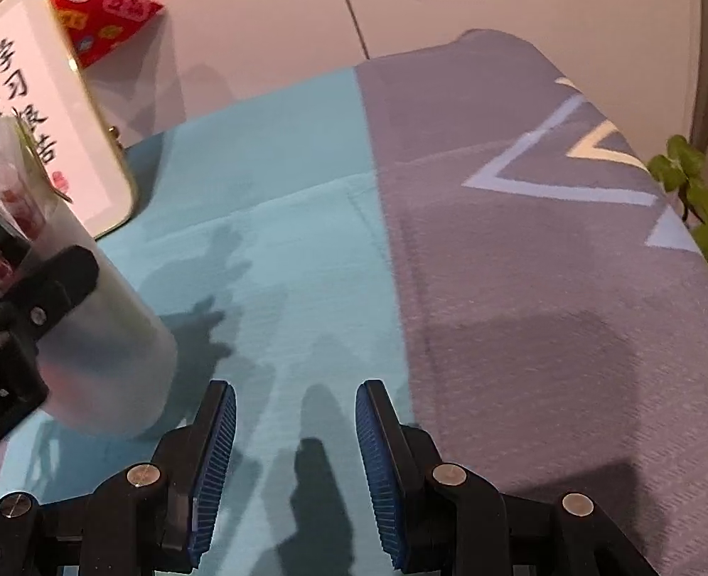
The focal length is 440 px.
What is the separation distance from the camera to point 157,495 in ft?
0.23

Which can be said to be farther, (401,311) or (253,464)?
(401,311)

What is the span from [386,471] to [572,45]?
2.059 feet

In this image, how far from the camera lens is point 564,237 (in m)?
0.19

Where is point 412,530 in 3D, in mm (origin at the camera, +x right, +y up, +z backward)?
(12, -44, -70)

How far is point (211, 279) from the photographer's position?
24.3 centimetres

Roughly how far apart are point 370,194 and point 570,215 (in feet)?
0.37

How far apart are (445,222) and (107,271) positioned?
160 mm

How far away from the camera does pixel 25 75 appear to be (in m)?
0.25

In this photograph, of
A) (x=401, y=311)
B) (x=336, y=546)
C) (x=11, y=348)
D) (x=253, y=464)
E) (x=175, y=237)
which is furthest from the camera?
(x=175, y=237)

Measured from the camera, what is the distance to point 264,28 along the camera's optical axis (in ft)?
1.62

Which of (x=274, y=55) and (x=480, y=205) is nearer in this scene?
(x=480, y=205)

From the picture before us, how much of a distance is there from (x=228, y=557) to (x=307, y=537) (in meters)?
0.03

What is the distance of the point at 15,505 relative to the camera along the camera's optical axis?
0.06 metres

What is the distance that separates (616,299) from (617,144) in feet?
0.37

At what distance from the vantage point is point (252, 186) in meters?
0.29

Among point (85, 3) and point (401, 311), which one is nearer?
point (401, 311)

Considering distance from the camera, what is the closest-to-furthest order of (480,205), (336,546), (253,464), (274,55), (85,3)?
(336,546), (253,464), (480,205), (85,3), (274,55)

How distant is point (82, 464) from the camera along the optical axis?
0.18 m

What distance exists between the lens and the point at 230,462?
16.8cm

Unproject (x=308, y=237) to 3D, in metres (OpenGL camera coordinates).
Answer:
(-0.025, 0.028, -0.241)

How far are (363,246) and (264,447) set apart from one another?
0.11m

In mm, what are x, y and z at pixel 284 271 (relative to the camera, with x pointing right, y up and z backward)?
(-37, 9, -230)
